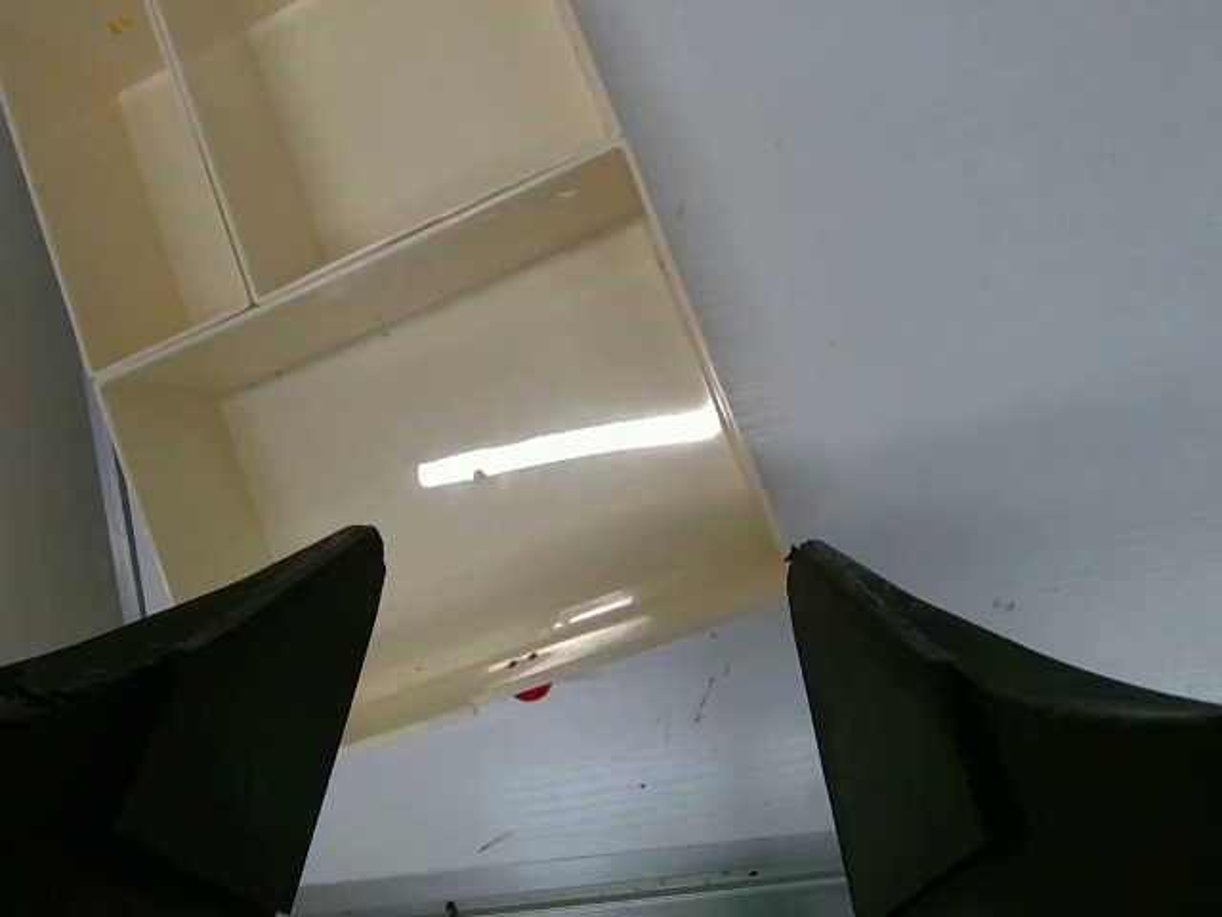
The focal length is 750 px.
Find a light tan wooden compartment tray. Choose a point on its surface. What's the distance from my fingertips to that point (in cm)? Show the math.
Where the fingertips would meet: at (580, 549), depth ≈ 14.9 cm
Light tan wooden compartment tray: at (493, 392), depth ≈ 33.3 cm
Ahead = object depth - fingertip depth = 33.3 - 14.9 = 18.4 cm
Right of the fingertips ≈ -4.6 cm
Down from the fingertips ≈ -4.9 cm
Distance = √(ahead² + right² + down²) = √(18.4² + (-4.6)² + (-4.9)²) = 19.6 cm
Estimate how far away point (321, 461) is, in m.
0.345
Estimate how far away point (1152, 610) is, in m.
0.294
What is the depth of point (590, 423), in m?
0.326
